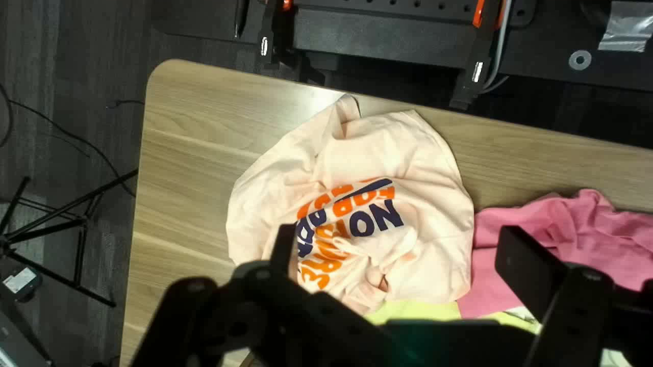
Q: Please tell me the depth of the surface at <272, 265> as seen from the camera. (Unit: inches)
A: 4.7 inches
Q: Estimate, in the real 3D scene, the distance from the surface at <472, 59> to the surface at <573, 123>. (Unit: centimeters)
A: 83.1 centimeters
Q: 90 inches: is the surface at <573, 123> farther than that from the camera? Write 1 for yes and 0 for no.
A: 0
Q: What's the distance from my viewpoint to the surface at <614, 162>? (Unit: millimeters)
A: 424 millimeters
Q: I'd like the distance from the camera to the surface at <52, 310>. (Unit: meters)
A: 1.653 meters
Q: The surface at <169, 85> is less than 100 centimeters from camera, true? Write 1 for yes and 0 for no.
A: 1
